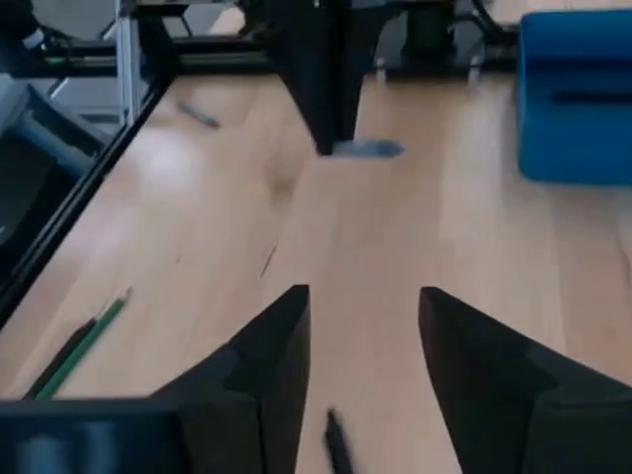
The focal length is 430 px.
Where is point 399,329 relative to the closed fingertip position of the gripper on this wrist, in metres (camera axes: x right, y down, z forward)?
(0.049, 0.053, 0.215)

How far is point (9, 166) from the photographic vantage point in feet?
2.919

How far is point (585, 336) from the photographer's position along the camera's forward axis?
29.4 cm

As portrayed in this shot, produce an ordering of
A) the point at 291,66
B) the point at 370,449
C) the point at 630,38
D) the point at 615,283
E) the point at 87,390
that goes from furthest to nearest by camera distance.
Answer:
the point at 630,38, the point at 87,390, the point at 615,283, the point at 370,449, the point at 291,66

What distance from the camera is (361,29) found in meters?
0.213

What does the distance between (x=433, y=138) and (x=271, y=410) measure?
41.5 cm

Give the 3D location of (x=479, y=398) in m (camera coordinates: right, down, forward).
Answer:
(0.030, 0.029, 0.076)

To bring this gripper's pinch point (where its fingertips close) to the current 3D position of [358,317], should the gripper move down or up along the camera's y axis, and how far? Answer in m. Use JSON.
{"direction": "down", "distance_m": 0.046}

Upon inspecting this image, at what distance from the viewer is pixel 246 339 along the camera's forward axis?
7.7 centimetres

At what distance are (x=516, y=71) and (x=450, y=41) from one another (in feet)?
0.269

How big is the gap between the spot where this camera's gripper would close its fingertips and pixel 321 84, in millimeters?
149

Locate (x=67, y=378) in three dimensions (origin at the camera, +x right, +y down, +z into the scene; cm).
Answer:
(-20.1, 11.5, 35.3)

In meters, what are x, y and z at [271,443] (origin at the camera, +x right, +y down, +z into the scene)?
(-0.007, 0.033, 0.068)

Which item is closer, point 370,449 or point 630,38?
point 370,449

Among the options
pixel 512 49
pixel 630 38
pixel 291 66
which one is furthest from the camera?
pixel 512 49

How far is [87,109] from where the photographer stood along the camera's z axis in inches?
37.05

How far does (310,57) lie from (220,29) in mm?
485

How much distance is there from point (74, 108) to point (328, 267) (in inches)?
32.47

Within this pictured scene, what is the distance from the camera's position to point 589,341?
29.1 cm

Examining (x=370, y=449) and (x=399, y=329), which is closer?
(x=370, y=449)

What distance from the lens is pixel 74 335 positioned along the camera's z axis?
370 mm

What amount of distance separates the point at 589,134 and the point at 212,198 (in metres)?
0.346

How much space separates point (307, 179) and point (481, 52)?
0.821ft

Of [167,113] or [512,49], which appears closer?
[512,49]

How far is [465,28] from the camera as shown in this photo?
493 millimetres

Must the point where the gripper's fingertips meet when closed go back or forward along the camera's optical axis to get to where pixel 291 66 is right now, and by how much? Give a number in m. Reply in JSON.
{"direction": "forward", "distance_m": 0.113}

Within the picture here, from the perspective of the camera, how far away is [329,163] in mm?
445
